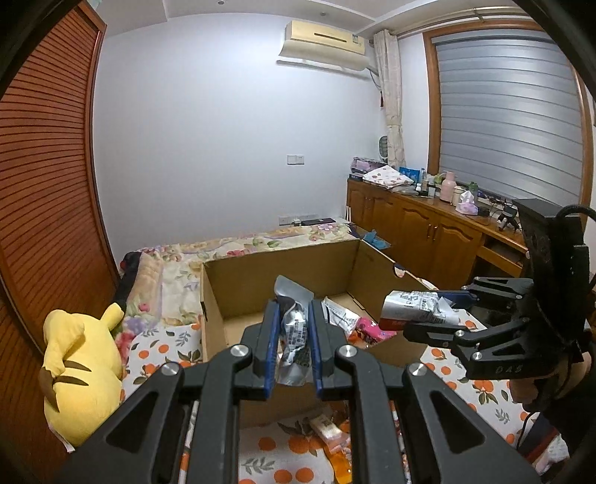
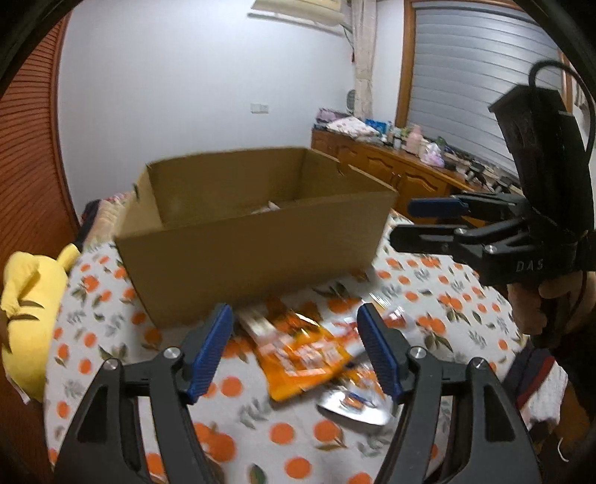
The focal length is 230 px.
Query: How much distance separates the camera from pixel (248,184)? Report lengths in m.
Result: 0.40 m
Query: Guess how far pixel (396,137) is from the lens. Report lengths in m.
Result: 1.63 m
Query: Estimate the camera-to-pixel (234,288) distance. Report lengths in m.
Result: 0.22 m
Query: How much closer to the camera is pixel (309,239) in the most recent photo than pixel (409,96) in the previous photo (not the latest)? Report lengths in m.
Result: 1.42 m
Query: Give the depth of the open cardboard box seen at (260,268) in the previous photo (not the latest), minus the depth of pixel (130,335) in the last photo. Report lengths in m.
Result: 0.20 m
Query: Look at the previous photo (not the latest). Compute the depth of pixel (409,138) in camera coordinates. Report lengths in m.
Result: 1.83 m
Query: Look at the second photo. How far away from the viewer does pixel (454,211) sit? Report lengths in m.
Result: 0.16 m
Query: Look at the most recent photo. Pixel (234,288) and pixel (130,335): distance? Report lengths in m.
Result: 0.14 m
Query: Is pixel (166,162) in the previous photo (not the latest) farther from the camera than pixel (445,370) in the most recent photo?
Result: yes
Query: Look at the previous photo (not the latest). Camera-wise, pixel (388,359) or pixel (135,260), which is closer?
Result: pixel (388,359)
